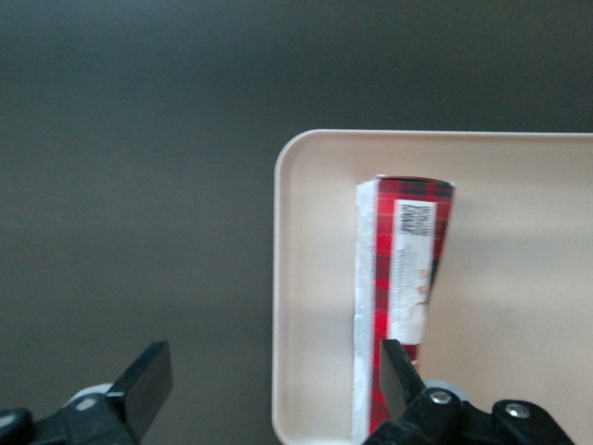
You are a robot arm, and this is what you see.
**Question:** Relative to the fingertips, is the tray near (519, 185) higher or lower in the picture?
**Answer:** higher

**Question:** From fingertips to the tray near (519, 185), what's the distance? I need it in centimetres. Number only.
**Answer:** 22.8

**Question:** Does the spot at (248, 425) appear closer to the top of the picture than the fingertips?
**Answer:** no

